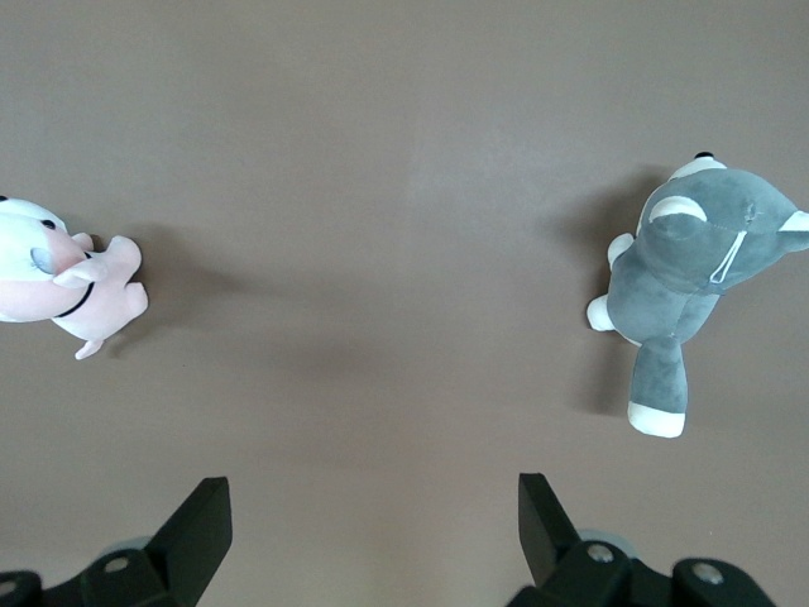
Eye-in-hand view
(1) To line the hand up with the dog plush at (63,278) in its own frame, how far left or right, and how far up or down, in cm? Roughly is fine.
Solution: left by 29, up by 5
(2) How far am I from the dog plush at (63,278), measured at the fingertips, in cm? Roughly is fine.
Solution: 41
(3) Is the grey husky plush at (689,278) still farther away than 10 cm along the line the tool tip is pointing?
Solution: yes
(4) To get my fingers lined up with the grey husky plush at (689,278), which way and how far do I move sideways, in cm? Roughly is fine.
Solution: right by 26
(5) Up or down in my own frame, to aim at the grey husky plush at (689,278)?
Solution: up
